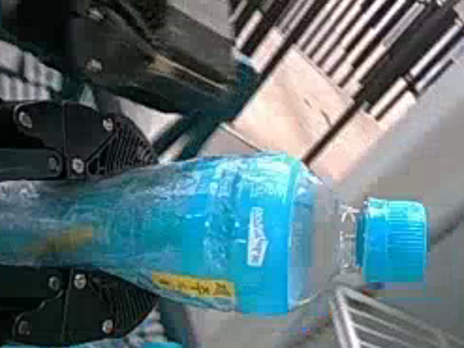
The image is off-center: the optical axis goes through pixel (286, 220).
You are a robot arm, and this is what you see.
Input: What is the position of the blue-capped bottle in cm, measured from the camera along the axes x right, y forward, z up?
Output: (-1.8, 12.8, -0.4)
